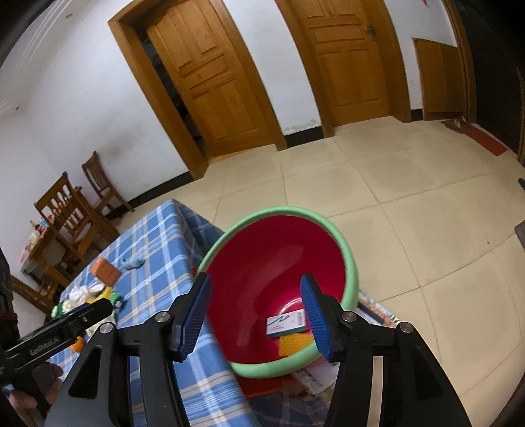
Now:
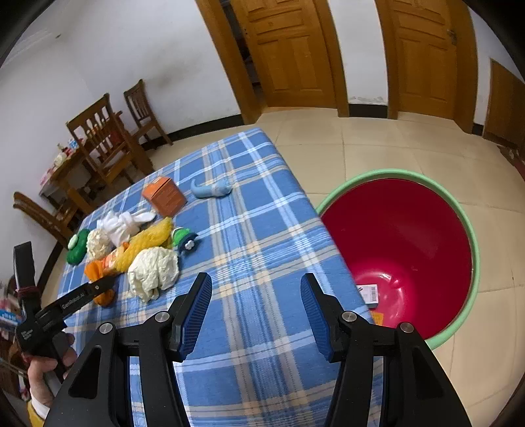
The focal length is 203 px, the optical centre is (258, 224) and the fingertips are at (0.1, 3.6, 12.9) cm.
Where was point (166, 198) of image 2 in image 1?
[105, 273]
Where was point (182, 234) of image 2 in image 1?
[114, 297]
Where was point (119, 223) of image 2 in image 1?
[80, 294]
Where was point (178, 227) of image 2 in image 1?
[114, 293]
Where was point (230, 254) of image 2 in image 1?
[139, 307]
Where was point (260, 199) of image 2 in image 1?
[158, 265]
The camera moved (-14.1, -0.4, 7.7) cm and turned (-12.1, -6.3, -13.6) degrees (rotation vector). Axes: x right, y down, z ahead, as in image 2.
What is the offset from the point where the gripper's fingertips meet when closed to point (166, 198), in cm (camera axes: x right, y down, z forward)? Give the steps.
In image 1: (105, 273)
Lens distortion: too large to triangulate
Estimated depth: about 26.9 cm
Right of the camera: about -13.2 cm
Down from the camera: about -3.7 cm
Offset = (right, down, depth) - fingertips = (-13.2, -3.7, 26.9) - (0.1, 3.6, 12.9) = (-13.3, -7.3, 14.0) cm
Between the fingers? no
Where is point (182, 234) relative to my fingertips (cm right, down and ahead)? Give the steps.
In image 1: (114, 297)
Lens distortion: too large to triangulate
Estimated depth: about 23.1 cm
Right of the camera: about -9.0 cm
Down from the camera: about 1.2 cm
Offset = (right, down, depth) - fingertips = (-9.0, 1.2, 23.1) - (0.1, 3.6, 12.9) = (-9.1, -2.4, 10.2) cm
Between the fingers? no
